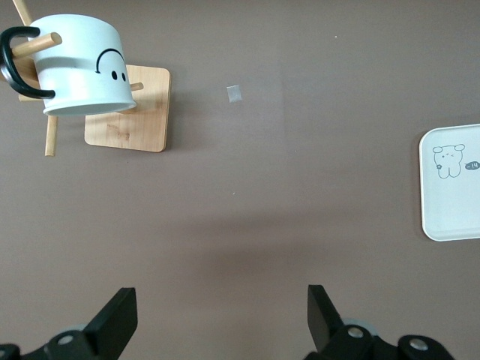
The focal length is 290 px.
**Question:** The cup: how far above or below the gripper axis, as the wrist camera sees it?
A. 162 millimeters up
B. 162 millimeters down
**Answer:** A

**Question:** How should I move, left or right, to get my gripper in line with the cup?
A. left
B. right
**Answer:** A

**Question:** How far forward, along the gripper's axis, is the cup from the tips of the jaws?
A. 239 millimeters
B. 79 millimeters
C. 137 millimeters
D. 415 millimeters
**Answer:** C

